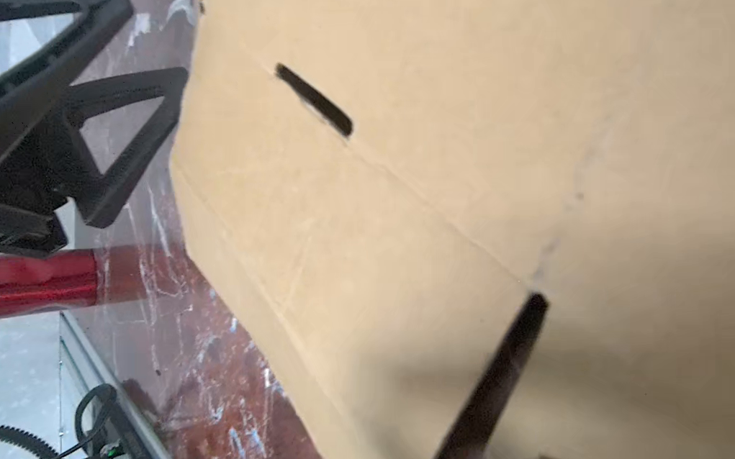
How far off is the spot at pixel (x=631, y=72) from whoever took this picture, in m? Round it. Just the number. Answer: 0.08
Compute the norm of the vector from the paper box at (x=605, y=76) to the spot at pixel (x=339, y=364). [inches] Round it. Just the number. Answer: 4
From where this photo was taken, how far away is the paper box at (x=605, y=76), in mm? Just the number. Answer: 79
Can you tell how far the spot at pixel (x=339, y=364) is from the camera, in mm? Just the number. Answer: 141
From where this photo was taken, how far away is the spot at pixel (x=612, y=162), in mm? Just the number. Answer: 80
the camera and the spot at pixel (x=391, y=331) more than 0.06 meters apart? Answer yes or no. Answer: yes
